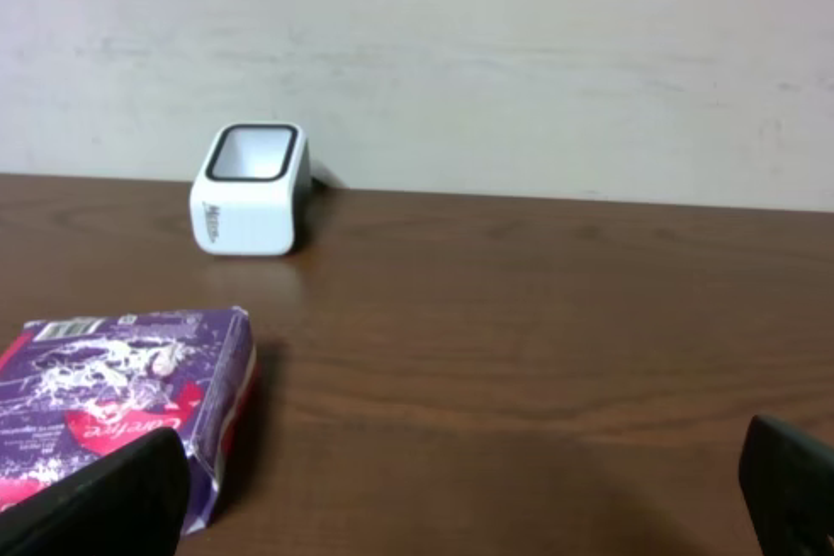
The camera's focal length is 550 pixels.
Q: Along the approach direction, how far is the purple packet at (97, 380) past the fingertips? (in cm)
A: That'd be 14.6 cm.
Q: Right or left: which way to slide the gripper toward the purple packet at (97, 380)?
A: The purple packet at (97, 380)? left.
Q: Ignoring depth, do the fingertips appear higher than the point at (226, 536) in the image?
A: Yes.
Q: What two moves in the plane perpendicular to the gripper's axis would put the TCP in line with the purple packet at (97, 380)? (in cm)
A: It's 17.3 cm to the left and 8.6 cm down.
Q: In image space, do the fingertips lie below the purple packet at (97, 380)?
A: Yes.
